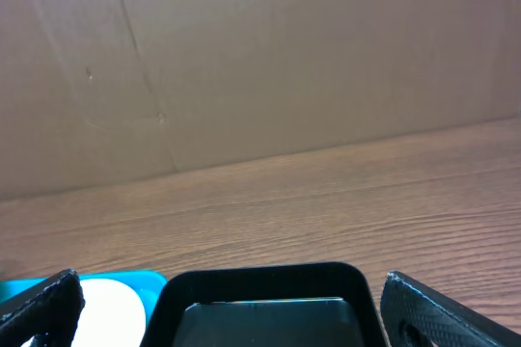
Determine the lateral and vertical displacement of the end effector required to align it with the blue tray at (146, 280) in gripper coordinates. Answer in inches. 4 to the left, 8 down
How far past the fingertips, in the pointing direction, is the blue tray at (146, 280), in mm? 204
